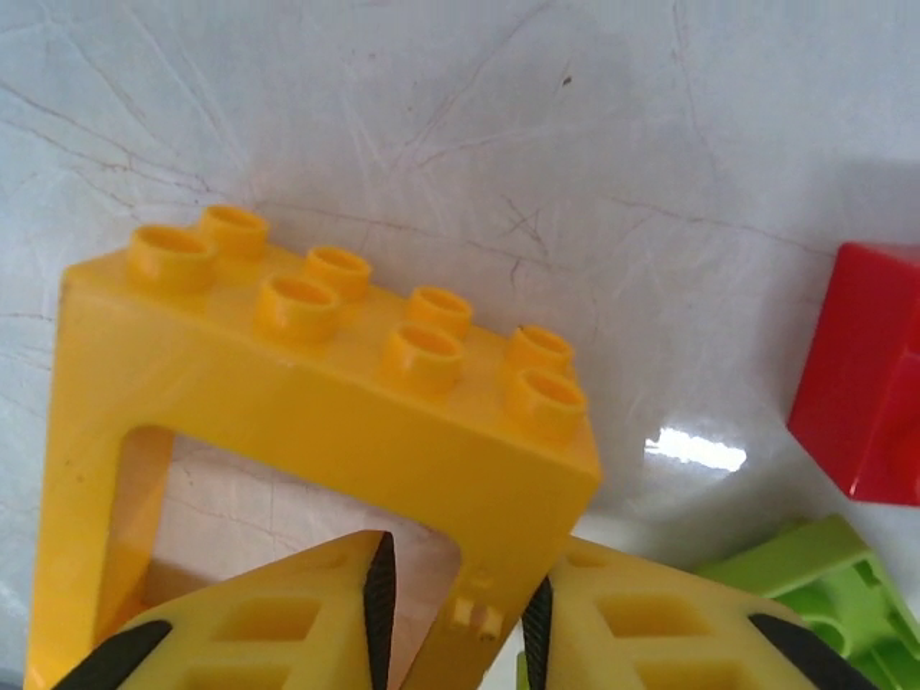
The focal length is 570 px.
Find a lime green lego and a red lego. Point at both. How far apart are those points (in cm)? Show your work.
Lime green lego: at (815, 568), depth ≈ 8.5 cm
Red lego: at (854, 417), depth ≈ 7.4 cm
Difference in the image plane ≈ 2.5 cm
Depth difference = 8.5 - 7.4 = 1.1 cm
Straight-line distance = √(difference in the image plane² + depth difference²) = √(2.5² + 1.1²) = 2.7 cm
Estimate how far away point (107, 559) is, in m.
0.077
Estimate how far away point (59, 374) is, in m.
0.063
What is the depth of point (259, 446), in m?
0.063
